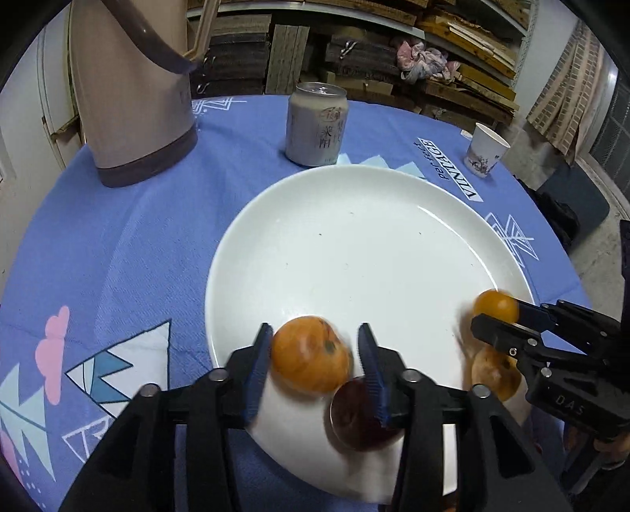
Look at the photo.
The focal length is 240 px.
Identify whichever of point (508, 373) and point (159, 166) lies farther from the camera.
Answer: Point (159, 166) is more distant.
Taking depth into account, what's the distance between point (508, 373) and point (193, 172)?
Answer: My estimate is 13.4 in.
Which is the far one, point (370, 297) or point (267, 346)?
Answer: Looks like point (370, 297).
